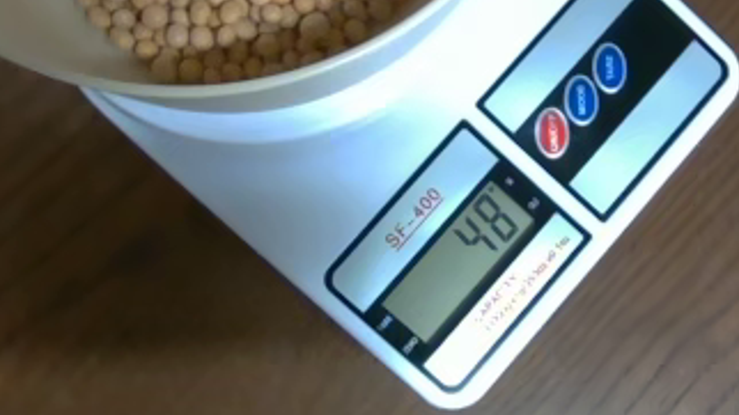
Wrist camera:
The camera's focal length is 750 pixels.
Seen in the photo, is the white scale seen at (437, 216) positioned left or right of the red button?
left
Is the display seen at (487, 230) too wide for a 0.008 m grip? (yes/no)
yes
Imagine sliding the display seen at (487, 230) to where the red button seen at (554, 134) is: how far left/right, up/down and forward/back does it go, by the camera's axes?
0.022 m right, 0.031 m up and 0.004 m forward
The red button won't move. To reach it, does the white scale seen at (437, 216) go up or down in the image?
up
